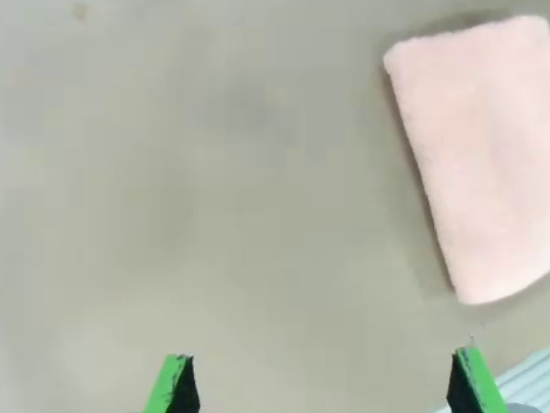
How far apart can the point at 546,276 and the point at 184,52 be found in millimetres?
462

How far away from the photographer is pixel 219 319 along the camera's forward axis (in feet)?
1.29

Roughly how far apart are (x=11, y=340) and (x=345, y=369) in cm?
31.7

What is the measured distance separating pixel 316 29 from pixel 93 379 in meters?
0.38

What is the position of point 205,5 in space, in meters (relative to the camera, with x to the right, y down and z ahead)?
(-0.067, -0.186, 0.395)

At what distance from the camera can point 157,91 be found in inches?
15.22

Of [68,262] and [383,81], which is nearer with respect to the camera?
[68,262]

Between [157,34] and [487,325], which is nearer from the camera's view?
[157,34]

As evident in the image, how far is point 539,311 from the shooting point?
0.46 metres

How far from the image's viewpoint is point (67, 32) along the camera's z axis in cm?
37.1

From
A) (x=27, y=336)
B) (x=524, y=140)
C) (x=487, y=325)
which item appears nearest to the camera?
(x=27, y=336)

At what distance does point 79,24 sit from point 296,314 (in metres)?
0.34

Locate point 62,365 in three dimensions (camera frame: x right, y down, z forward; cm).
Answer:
(-19.6, 13.9, 36.6)

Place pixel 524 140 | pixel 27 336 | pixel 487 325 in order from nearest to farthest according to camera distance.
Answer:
pixel 27 336 → pixel 524 140 → pixel 487 325

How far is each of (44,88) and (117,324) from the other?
0.22 metres

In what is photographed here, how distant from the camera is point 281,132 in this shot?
1.334ft

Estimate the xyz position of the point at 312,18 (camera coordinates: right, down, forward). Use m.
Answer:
(0.033, -0.181, 0.413)

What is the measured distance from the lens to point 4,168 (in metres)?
0.36

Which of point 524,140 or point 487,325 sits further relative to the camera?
point 487,325

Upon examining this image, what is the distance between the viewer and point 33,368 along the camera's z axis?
360 millimetres

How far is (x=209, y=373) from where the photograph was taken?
0.39 metres

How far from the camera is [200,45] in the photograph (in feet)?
1.29

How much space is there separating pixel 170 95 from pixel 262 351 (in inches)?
9.58
